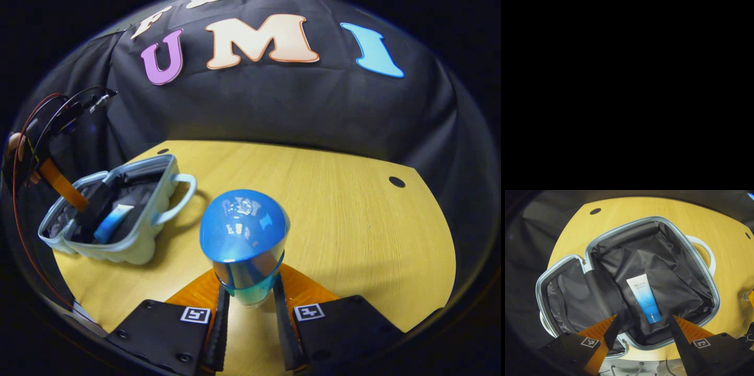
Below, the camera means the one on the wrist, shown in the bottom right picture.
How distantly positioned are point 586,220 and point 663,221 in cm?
35.3

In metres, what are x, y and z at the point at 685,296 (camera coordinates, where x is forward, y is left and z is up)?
(0.219, -0.138, -0.039)

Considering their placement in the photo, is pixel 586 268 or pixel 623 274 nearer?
pixel 586 268

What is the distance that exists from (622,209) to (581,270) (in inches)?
13.20

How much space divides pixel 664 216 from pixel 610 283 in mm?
340

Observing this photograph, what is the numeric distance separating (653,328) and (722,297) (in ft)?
0.839

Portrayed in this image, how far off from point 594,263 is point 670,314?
0.222m

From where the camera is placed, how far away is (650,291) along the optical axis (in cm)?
22.8

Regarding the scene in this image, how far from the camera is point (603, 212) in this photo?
329 millimetres

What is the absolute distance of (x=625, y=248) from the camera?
26.1 centimetres

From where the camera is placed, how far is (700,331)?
0.251 feet

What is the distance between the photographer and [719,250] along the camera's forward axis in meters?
0.237

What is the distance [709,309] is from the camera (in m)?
0.165

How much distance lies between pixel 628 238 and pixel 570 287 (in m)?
0.212

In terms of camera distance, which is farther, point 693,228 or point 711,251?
point 693,228

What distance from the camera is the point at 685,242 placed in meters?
0.173

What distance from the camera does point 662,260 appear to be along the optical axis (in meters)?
0.240

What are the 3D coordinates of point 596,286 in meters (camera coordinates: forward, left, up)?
(0.193, 0.065, -0.008)

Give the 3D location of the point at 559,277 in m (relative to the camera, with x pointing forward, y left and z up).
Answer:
(0.254, 0.219, 0.013)

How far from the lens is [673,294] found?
22.6 centimetres
